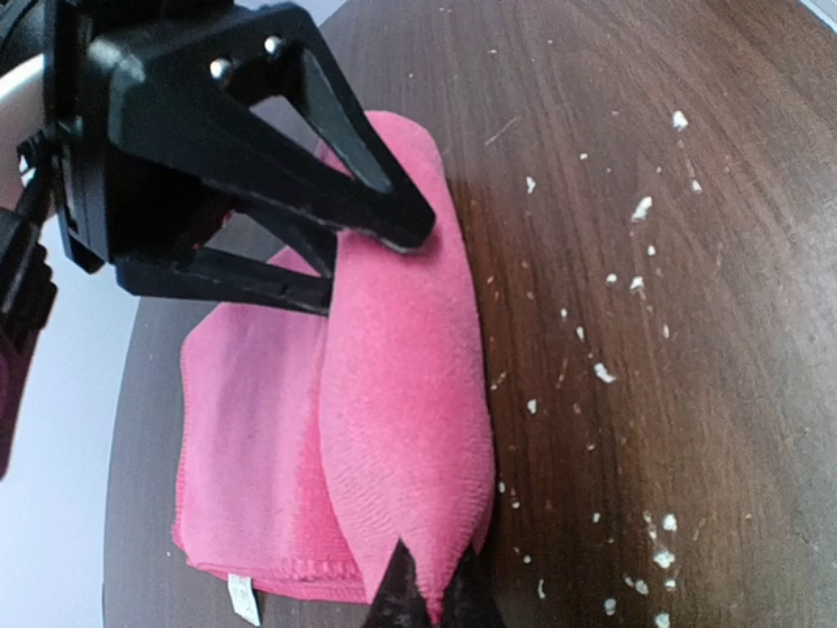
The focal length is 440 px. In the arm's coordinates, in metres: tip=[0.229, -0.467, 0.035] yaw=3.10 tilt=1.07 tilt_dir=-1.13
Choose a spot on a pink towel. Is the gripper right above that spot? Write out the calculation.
Pink towel: at (390, 399)
Where the gripper would land: (434, 555)
Error right in the image ≈ 0.004 m
Error up in the image ≈ 0.033 m
Image right, in the arm's axes = (cos(yaw), sin(yaw)) = (cos(3.10), sin(3.10)) = (-0.999, 0.042)
Image up, in the arm's axes = (-sin(yaw), cos(yaw)) = (-0.042, -0.999)
Move = error right × image right + error up × image up = 0.004 × (-0.999, 0.042) + 0.033 × (-0.042, -0.999) = (-0.005, -0.033) m
Goal = tip + move = (0.229, -0.467) + (-0.005, -0.033) = (0.224, -0.500) m
Length of the move = √((-0.005)² + (-0.033)²) = 0.033 m
Lined up (within 0.02 m)? 0.033 ≥ 0.02, so no
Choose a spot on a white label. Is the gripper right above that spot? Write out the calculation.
White label: at (239, 585)
Where the gripper would land: (434, 555)
Error right in the image ≈ -0.133 m
Error up in the image ≈ -0.028 m
Image right, in the arm's axes = (cos(yaw), sin(yaw)) = (cos(3.10), sin(3.10)) = (-0.999, 0.042)
Image up, in the arm's axes = (-sin(yaw), cos(yaw)) = (-0.042, -0.999)
Move = error right × image right + error up × image up = -0.133 × (-0.999, 0.042) + (-0.028) × (-0.042, -0.999) = (0.134, 0.022) m
Goal = tip + move = (0.229, -0.467) + (0.134, 0.022) = (0.363, -0.445) m
Length of the move = √(0.134² + 0.022²) = 0.136 m
Lined up (within 0.02 m)? 0.136 ≥ 0.02, so no
